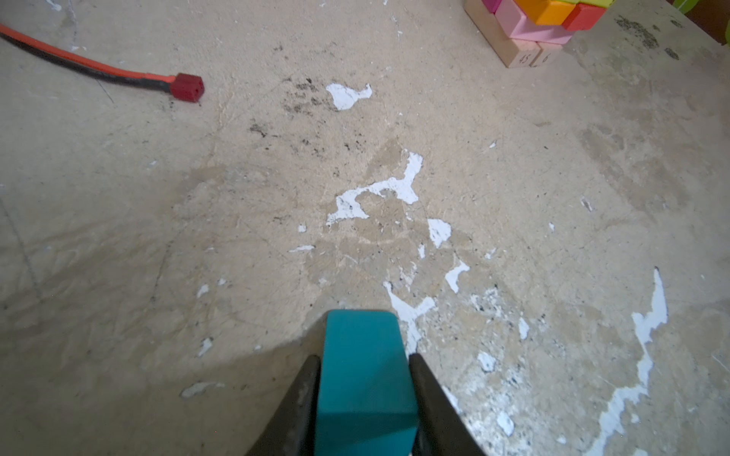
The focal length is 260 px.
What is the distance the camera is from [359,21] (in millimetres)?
196

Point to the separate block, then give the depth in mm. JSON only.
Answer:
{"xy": [365, 379], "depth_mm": 81}

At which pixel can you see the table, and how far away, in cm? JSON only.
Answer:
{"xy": [237, 197], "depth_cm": 12.1}

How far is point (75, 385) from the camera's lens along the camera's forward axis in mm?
84

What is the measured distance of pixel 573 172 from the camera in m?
0.178

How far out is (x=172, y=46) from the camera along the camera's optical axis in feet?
0.489

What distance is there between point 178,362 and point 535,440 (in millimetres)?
145

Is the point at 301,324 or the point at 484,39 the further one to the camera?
the point at 484,39

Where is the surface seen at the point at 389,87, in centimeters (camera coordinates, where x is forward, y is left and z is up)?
(17.3, -1.7, 8.7)

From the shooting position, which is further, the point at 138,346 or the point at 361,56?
the point at 361,56

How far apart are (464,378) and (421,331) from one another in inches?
1.00

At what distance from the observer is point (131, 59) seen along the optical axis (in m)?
0.140

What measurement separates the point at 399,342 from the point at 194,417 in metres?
0.074

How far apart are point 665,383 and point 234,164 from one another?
241 millimetres

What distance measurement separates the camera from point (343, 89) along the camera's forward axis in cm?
16.4

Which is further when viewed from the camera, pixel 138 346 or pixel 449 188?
pixel 449 188

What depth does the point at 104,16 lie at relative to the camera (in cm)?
14.8

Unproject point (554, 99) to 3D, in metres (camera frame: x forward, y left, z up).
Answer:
(0.209, -0.156, 0.095)

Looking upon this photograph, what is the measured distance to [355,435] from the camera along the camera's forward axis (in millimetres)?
73
